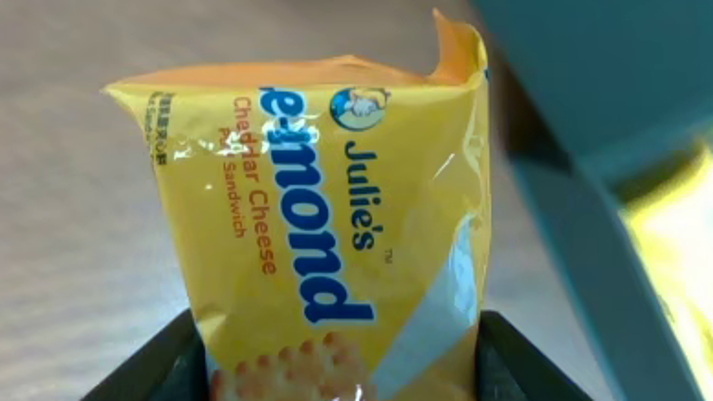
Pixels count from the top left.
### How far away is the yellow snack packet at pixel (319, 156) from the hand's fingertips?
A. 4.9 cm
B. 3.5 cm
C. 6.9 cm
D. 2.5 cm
B

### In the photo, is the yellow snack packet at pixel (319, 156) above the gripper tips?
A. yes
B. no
A

